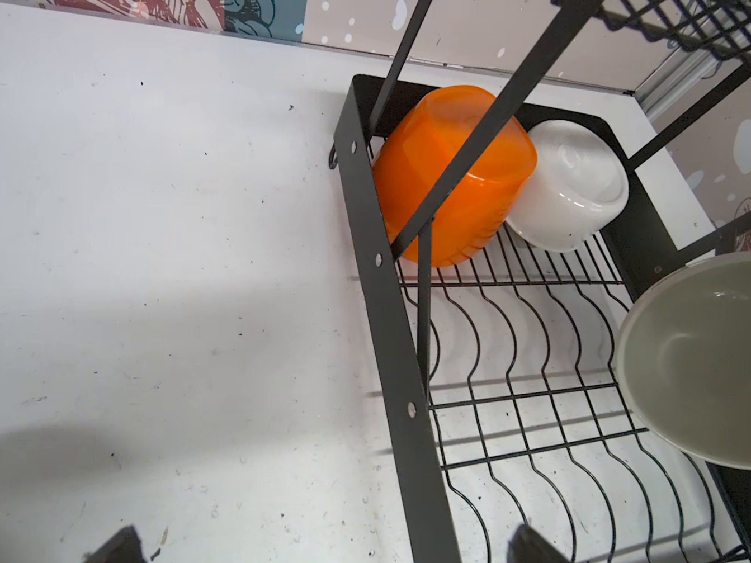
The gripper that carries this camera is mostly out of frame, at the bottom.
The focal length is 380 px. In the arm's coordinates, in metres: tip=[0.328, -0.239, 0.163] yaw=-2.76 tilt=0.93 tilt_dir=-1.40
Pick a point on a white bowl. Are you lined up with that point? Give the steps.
White bowl: pixel (730, 383)
Going straight down, the gripper lands at: (252, 528)
Gap right in the picture ~ 0.283 m
Gap up in the picture ~ 0.074 m
Picture right, in the arm's axes = (cos(yaw), sin(yaw)) = (cos(-2.76), sin(-2.76)) = (-0.928, -0.372)
Picture up, in the arm's axes = (-sin(yaw), cos(yaw)) = (0.372, -0.928)
Move = gap right * picture right + gap up * picture up = 0.283 * (-0.928, -0.372) + 0.074 * (0.372, -0.928) = (-0.235, -0.174) m
Goal = tip + move = (0.328, -0.239) + (-0.235, -0.174) = (0.093, -0.413) m
Length of the move = sqrt((-0.235)**2 + (-0.174)**2) = 0.292 m
Lined up (within 0.02 m)? 0.292 >= 0.02, so no
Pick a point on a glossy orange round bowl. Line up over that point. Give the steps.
Glossy orange round bowl: pixel (424, 143)
Going straight down, the gripper lands at: (252, 528)
Gap right in the picture ~ 0.089 m
Gap up in the picture ~ 0.219 m
Picture right, in the arm's axes = (cos(yaw), sin(yaw)) = (cos(-2.76), sin(-2.76)) = (-0.928, -0.372)
Picture up, in the arm's axes = (-sin(yaw), cos(yaw)) = (0.372, -0.928)
Move = gap right * picture right + gap up * picture up = 0.089 * (-0.928, -0.372) + 0.219 * (0.372, -0.928) = (-0.001, -0.236) m
Goal = tip + move = (0.328, -0.239) + (-0.001, -0.236) = (0.327, -0.475) m
Length of the move = sqrt((-0.001)**2 + (-0.236)**2) = 0.236 m
Lined up already (within 0.02 m)? 0.236 >= 0.02, so no
